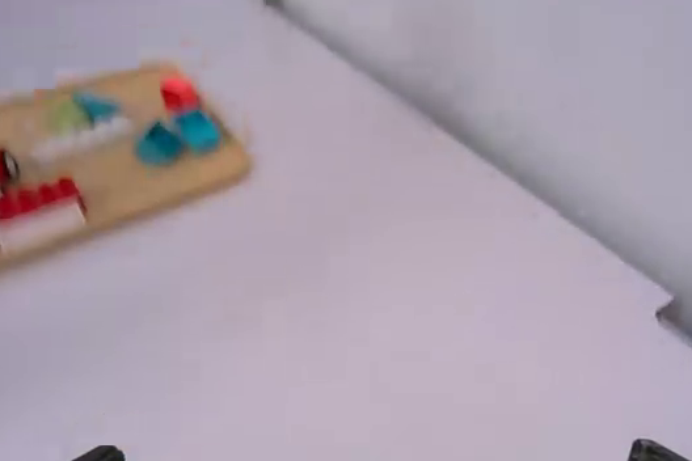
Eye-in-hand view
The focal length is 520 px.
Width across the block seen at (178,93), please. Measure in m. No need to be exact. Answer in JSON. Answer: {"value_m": 0.04}
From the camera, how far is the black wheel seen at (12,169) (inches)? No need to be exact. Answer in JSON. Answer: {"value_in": 19}
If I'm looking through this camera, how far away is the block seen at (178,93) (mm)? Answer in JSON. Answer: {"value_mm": 536}
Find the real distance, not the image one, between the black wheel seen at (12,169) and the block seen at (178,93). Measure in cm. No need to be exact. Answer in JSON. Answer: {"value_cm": 17}
